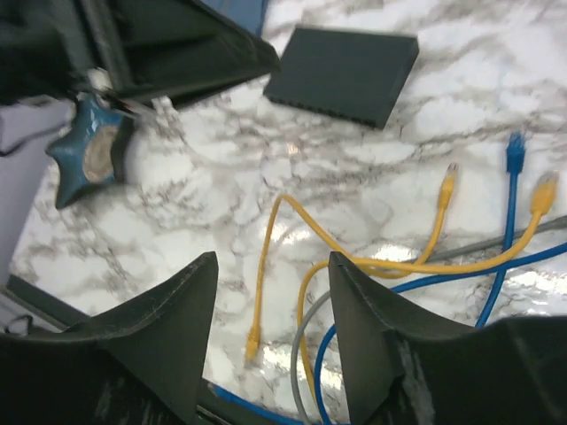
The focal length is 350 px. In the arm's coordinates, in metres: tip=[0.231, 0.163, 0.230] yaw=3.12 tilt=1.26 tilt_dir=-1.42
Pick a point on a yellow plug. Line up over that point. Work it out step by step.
Yellow plug: at (546, 190)
Spot straight below the gripper: (384, 301)
Gap right in the picture ≈ 0.142 m
Gap up in the picture ≈ 0.077 m
Picture right, in the arm's axes = (cos(yaw), sin(yaw)) = (cos(3.12), sin(3.12)) = (-1.000, 0.022)
Picture up, in the arm's axes = (-sin(yaw), cos(yaw)) = (-0.022, -1.000)
Move = gap right × picture right + gap up × picture up = 0.142 × (-1.000, 0.022) + 0.077 × (-0.022, -1.000) = (-0.144, -0.074) m
Goal = tip + move = (0.231, 0.163) + (-0.144, -0.074) = (0.087, 0.089) m
Length of the move = √((-0.144)² + (-0.074)²) = 0.162 m
Already lined up (within 0.02 m)? 0.162 ≥ 0.02, so no
